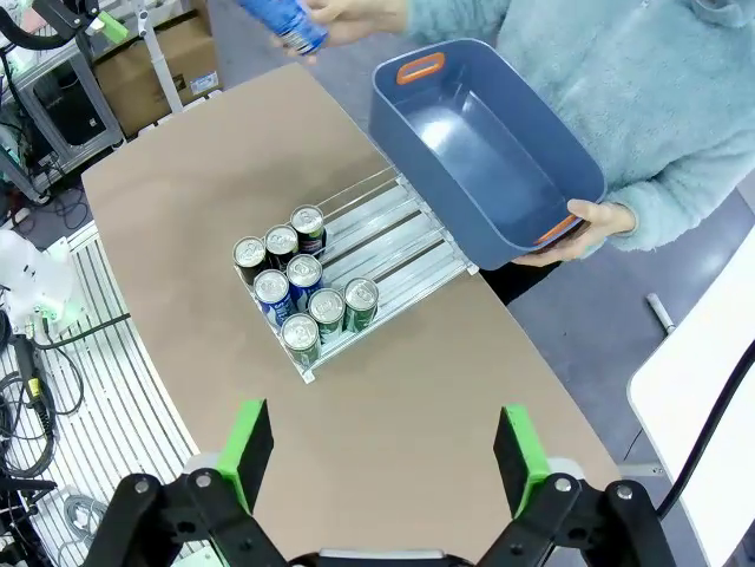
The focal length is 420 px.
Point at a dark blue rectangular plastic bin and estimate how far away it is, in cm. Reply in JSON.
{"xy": [460, 123], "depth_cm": 58.7}
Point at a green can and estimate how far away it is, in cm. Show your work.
Location: (360, 294)
Endpoints: (346, 305), (376, 305)
Size in the image = 376 − 346 = 30 px
Real size ≈ 4.3 cm
Distance from the camera = focal length × real size ÷ size in the image = 420 × 4.3 ÷ 30 = 60.2 cm
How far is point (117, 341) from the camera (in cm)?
80.8
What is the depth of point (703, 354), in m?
0.790
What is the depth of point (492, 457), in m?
0.674
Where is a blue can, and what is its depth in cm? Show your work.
Location: (271, 284)
Endpoints: (261, 304), (288, 290)
Size in the image = √((288 − 261)² + (304 − 290)²) = 30 px
Real size ≈ 4.4 cm
Distance from the camera = focal length × real size ÷ size in the image = 420 × 4.4 ÷ 30 = 61.6 cm
